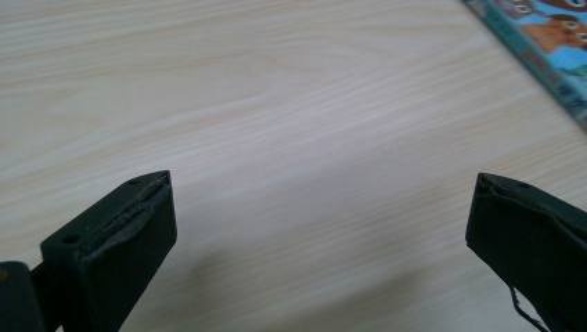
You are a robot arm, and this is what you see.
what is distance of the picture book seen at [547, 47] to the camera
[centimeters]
Maybe 15.3 centimeters.

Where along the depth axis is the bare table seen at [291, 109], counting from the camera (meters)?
I'd say 0.140 meters.

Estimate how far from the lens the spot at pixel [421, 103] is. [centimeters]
Roughly 14.4 centimeters from the viewpoint.

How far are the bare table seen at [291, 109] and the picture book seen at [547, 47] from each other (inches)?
That's roughly 5.4 inches.

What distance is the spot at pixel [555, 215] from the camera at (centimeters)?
Looks like 6.1 centimeters.

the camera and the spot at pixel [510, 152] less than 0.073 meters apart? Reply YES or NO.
NO

